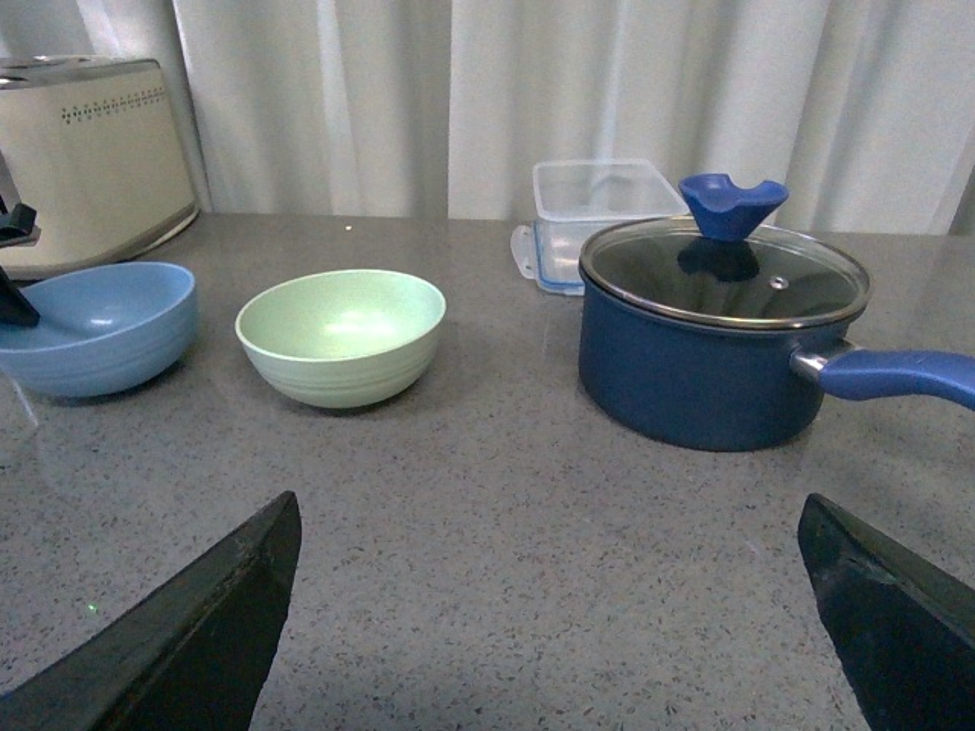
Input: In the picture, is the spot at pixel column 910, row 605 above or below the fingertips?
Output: below
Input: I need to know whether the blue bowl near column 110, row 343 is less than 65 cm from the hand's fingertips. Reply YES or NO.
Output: YES
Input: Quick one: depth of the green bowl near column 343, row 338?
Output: roughly 44.3 cm
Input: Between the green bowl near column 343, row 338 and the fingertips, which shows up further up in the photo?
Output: the green bowl near column 343, row 338
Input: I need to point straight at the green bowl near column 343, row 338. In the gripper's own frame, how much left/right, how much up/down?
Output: left by 11.5 cm / down by 13.1 cm
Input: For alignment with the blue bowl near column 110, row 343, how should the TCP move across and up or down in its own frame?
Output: left by 23.4 cm / down by 9.5 cm
